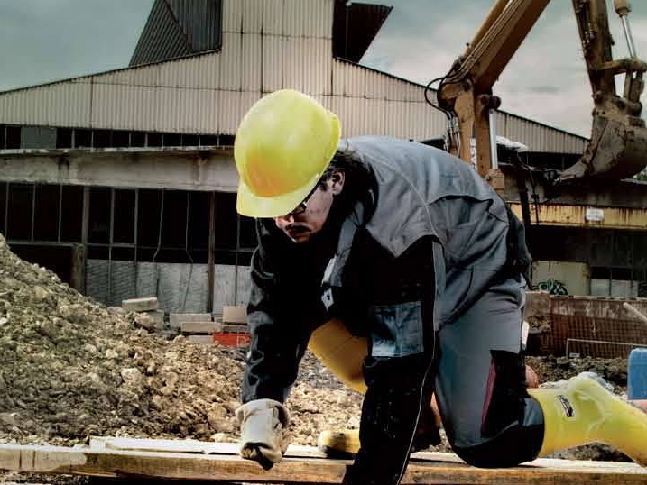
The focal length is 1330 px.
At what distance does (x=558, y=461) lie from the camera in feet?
18.6

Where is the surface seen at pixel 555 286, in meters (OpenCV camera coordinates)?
(3.69, 0.72, 22.11)

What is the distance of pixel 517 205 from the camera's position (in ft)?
60.3

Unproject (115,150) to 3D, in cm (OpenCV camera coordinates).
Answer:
(-313, -139, 1991)

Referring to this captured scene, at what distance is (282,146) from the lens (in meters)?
4.16

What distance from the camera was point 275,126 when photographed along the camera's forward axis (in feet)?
13.7

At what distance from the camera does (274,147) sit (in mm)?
4161

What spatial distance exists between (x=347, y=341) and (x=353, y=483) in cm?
87

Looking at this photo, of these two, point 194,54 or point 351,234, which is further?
point 194,54

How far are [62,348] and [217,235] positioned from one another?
11.3 meters

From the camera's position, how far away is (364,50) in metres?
29.0

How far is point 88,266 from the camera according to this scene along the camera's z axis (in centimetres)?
2013

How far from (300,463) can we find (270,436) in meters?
0.38

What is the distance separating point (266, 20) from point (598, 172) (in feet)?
29.8

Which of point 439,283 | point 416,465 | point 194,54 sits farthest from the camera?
point 194,54

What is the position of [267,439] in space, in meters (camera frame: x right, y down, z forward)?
(-0.20, 0.69, 4.64)

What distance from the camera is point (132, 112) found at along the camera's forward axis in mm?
23641

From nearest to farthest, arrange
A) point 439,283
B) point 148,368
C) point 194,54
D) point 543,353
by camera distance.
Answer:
point 439,283
point 148,368
point 543,353
point 194,54

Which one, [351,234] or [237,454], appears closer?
[351,234]

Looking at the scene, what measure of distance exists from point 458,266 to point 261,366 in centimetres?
78

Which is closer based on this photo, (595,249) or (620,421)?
(620,421)

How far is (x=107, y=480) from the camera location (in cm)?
531

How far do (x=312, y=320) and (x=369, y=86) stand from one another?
2052 cm
